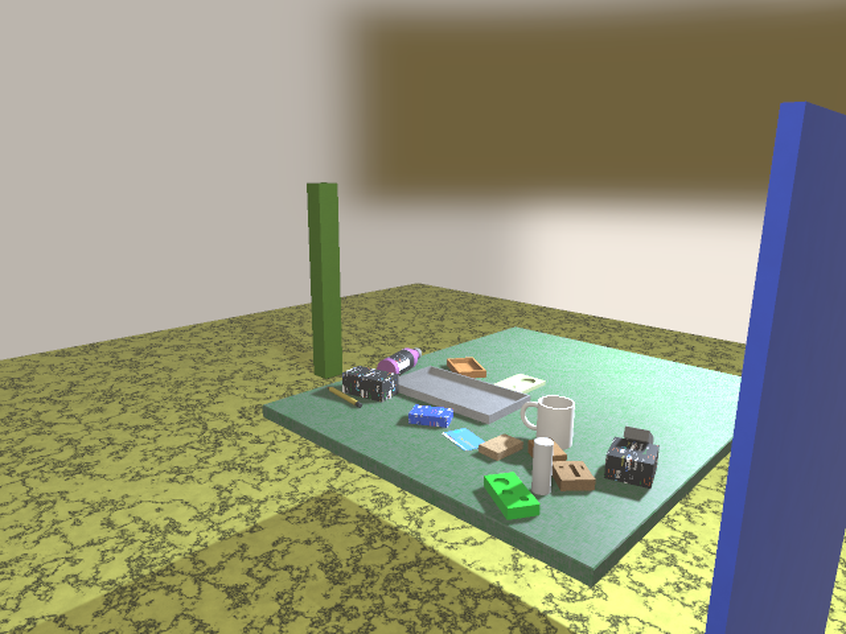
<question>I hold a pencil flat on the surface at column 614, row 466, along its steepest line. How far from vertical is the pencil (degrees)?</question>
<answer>0 degrees.</answer>
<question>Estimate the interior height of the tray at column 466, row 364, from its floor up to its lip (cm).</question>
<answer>1.3 centimetres.</answer>
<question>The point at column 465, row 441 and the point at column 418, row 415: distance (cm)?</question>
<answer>12.2 centimetres.</answer>
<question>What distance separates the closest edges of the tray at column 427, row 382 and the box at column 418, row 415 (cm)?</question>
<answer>2.7 centimetres.</answer>
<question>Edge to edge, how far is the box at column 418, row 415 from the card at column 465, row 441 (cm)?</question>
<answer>1.7 centimetres.</answer>
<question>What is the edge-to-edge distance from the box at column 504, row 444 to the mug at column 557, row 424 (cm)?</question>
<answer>3.7 centimetres.</answer>
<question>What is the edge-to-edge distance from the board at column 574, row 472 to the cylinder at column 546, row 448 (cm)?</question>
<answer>1.6 centimetres.</answer>
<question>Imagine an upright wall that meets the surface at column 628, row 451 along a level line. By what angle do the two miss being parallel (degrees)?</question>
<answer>90 degrees.</answer>
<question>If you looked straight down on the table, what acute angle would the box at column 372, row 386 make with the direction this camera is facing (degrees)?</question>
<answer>58 degrees.</answer>
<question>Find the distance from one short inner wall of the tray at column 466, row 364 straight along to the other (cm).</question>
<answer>10.0 centimetres.</answer>
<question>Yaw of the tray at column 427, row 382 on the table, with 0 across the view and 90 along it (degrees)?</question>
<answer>43 degrees.</answer>
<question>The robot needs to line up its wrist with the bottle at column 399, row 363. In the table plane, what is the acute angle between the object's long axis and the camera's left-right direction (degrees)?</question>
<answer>63 degrees.</answer>
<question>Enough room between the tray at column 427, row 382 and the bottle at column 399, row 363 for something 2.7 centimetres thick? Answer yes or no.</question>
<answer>No.</answer>
